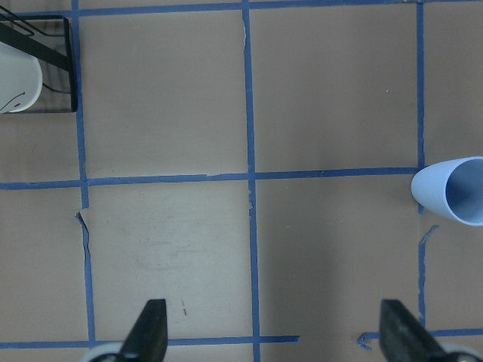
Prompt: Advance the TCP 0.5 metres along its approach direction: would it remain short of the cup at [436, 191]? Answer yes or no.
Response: no

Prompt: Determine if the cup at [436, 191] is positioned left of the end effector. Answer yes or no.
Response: no

